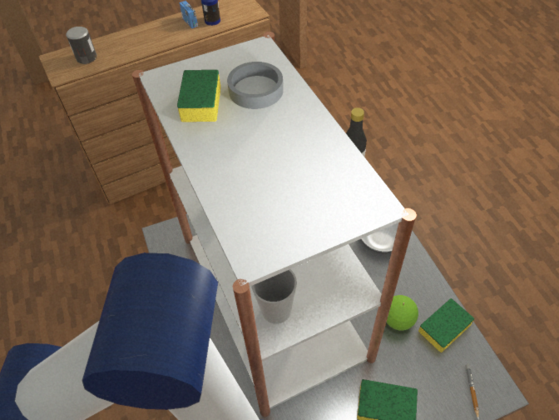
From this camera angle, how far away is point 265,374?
1096mm

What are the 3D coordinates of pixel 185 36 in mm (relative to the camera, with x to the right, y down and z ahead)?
(-357, -657, 2011)

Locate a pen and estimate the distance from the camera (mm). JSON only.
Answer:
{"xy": [472, 390], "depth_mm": 1058}

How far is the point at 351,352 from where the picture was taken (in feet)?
3.66

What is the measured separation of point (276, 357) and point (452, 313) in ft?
1.30

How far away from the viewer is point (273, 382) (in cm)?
108.6

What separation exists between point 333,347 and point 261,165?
0.52 meters

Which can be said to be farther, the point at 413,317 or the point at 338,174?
the point at 413,317

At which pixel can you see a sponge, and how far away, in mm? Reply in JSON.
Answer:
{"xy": [446, 325], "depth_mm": 1123}

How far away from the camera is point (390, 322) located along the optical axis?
1120 mm

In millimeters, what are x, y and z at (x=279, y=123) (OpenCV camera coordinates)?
(0, -135, 829)

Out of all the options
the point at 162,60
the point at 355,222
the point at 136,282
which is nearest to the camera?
the point at 136,282

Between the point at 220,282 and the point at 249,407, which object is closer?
the point at 249,407

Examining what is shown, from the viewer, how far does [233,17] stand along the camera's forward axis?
6.820 feet

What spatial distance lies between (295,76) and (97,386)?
0.62 meters

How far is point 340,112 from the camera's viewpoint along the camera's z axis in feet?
8.81

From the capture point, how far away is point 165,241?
1323 millimetres

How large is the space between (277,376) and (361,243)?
15.34 inches

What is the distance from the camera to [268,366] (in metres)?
1.11
